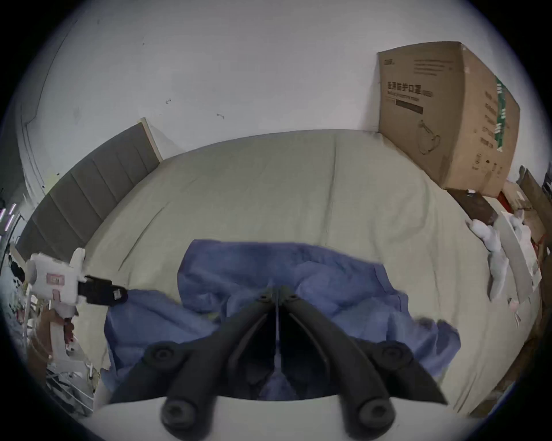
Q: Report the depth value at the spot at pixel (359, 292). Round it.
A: 20 centimetres.
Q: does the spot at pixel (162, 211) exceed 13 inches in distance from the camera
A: Yes.
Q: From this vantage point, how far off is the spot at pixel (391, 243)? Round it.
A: 25 centimetres.
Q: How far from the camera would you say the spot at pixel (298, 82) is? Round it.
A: 64 centimetres.
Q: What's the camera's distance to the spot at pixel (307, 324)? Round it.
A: 7 centimetres.
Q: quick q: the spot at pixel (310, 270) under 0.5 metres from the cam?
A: Yes.
